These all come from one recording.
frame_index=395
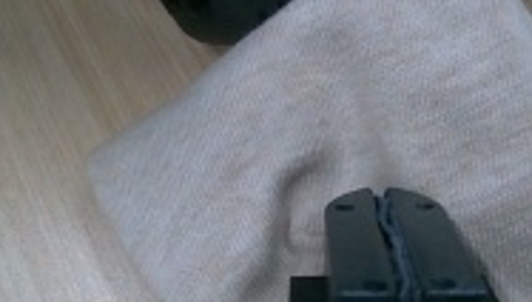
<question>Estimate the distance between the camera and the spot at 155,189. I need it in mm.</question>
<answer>~104 mm</answer>
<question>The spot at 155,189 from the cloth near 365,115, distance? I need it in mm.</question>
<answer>~36 mm</answer>
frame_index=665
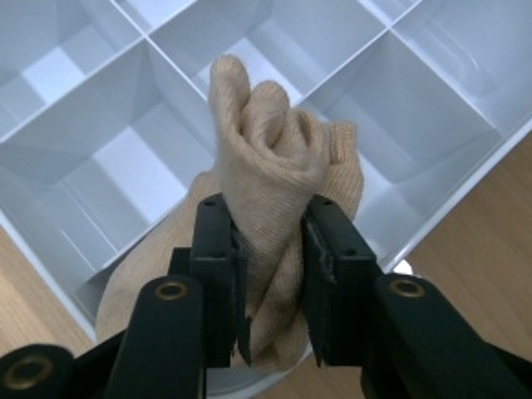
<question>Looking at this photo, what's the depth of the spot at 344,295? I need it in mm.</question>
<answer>~73 mm</answer>
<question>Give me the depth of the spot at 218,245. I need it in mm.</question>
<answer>~75 mm</answer>
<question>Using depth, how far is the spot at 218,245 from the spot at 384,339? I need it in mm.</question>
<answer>~33 mm</answer>
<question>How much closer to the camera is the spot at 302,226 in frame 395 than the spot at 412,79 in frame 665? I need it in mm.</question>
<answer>83 mm</answer>
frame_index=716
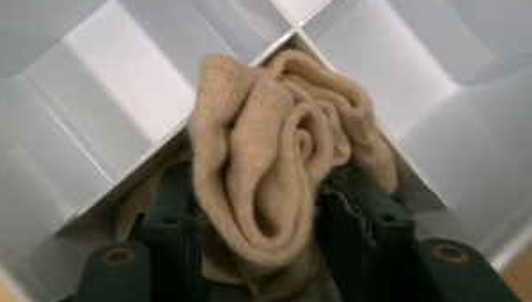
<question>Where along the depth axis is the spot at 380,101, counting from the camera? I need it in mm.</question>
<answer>~156 mm</answer>
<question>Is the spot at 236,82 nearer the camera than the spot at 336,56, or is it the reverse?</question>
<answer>the spot at 236,82</answer>
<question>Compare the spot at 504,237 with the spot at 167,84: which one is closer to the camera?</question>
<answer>the spot at 504,237</answer>
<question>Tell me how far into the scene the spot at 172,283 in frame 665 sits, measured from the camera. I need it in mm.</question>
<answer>~67 mm</answer>
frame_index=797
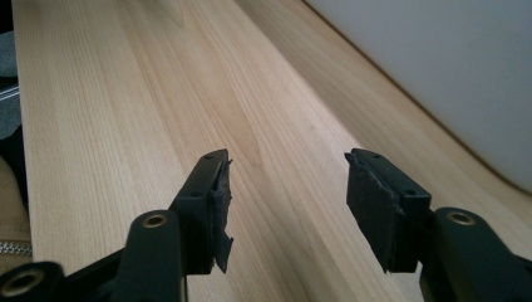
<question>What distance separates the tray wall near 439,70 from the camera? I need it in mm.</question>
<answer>~133 mm</answer>
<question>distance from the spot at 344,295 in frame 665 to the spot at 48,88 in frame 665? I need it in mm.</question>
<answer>~196 mm</answer>
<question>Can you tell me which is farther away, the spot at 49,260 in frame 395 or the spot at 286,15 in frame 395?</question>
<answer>the spot at 49,260 in frame 395</answer>
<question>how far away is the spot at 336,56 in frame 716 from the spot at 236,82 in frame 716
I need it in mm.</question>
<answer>~93 mm</answer>
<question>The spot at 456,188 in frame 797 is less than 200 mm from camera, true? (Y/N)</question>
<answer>Y</answer>
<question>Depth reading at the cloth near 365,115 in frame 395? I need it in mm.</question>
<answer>~94 mm</answer>
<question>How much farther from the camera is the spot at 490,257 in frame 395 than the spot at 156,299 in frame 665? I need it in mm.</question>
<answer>24 mm</answer>
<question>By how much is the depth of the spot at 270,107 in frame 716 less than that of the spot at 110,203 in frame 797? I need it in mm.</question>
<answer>73 mm</answer>
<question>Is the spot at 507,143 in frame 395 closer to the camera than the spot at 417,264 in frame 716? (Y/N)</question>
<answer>N</answer>
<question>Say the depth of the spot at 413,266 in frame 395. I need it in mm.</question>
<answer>~69 mm</answer>
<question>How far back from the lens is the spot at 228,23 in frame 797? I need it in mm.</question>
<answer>~213 mm</answer>
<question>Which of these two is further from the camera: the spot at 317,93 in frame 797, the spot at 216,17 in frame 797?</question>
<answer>the spot at 216,17 in frame 797</answer>
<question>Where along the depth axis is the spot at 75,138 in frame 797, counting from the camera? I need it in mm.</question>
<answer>~168 mm</answer>
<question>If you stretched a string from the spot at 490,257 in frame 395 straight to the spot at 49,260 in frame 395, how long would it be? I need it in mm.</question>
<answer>~90 mm</answer>
